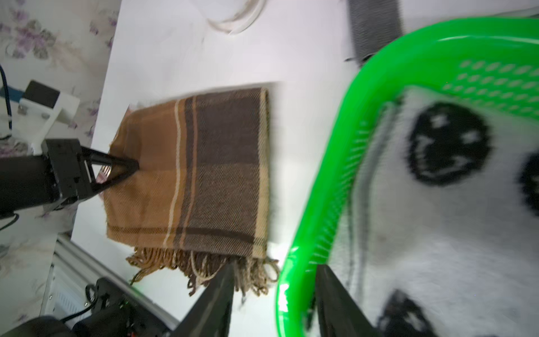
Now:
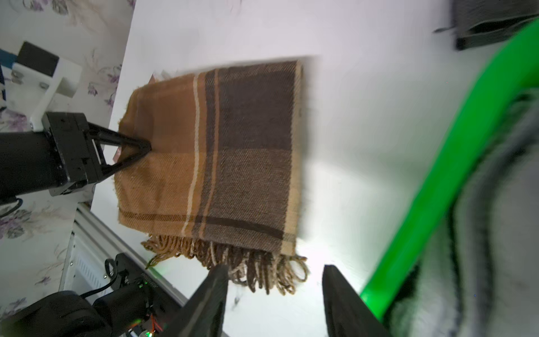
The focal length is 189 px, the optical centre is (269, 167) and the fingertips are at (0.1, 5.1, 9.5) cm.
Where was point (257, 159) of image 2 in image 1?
[230, 173]
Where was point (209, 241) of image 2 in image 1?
[189, 250]
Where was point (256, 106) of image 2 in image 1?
[228, 126]
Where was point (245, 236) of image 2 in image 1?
[220, 243]
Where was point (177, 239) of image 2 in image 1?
[161, 251]
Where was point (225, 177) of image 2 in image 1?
[203, 191]
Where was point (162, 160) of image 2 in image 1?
[148, 177]
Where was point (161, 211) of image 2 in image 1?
[145, 224]
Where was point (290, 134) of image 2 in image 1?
[258, 150]
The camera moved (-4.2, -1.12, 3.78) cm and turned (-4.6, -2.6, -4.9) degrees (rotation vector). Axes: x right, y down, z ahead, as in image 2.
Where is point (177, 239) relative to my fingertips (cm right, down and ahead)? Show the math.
In image 1: (161, 251)
Lens distortion: small, but non-square pixels can throw off triangulation
Depth by eye ≈ 28.4 cm
Right of the camera ≈ -13.8 cm
Down from the camera ≈ 10.1 cm
Offset = (right, down, depth) − fingertips = (-13.8, 10.1, 28.4) − (0.1, 5.1, 9.5) = (-13.9, 5.0, 18.9) cm
Between the fingers? no
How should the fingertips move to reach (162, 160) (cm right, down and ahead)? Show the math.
In image 1: (148, 177)
Lens distortion: small
With the camera's turn undone = (148, 177) rotated by (4.6, 2.6, 4.9) degrees = (160, 152)
Disparity in y = 152 − 160 = -8 px, too small to triangulate
Depth by eye ≈ 28.7 cm
Right of the camera = (x − centre x) × depth ÷ focal length = (162 − 269) × 28.7 ÷ 189 = -16.2 cm
Down from the camera = (y − centre y) × depth ÷ focal length = (160 − 167) × 28.7 ÷ 189 = -1.1 cm
Offset = (right, down, depth) − fingertips = (-16.2, -1.1, 28.7) − (0.1, 5.1, 9.5) = (-16.3, -6.2, 19.2) cm
Between the fingers? no
